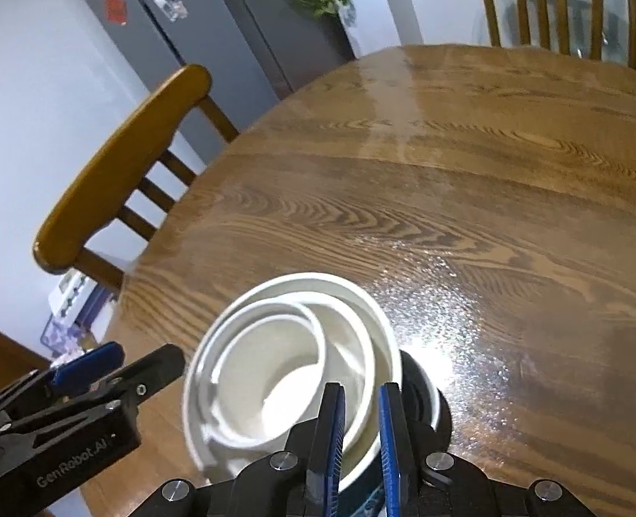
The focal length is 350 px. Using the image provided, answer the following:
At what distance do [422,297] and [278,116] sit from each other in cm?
41.3

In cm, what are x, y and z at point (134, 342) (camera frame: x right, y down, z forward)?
(-21.9, 9.1, 37.2)

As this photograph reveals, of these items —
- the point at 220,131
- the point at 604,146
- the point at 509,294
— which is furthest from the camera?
the point at 220,131

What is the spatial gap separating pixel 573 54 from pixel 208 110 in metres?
1.13

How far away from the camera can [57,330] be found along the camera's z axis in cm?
134.4

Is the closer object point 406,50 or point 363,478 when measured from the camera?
point 363,478

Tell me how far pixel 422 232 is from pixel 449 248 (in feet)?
0.10

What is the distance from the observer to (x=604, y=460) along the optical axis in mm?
134

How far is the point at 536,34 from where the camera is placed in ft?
2.66

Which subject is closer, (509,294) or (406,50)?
(509,294)

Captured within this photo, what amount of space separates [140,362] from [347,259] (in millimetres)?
197

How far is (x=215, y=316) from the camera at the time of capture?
33.4cm

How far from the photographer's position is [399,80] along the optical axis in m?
0.47

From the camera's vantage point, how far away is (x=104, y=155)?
1.634ft

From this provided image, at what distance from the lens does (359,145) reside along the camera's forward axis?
1.319 ft

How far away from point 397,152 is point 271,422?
0.980 ft

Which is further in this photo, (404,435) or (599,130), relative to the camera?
(599,130)

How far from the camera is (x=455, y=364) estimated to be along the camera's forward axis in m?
0.22

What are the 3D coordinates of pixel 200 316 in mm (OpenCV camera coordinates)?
(-121, 56, 345)

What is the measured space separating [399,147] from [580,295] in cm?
24.6

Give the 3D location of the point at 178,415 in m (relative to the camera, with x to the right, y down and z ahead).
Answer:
(-0.132, 0.138, 0.285)

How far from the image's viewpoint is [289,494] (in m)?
0.07

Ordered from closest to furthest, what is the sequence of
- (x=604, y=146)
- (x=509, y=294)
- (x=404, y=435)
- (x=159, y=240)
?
(x=404, y=435) → (x=509, y=294) → (x=604, y=146) → (x=159, y=240)
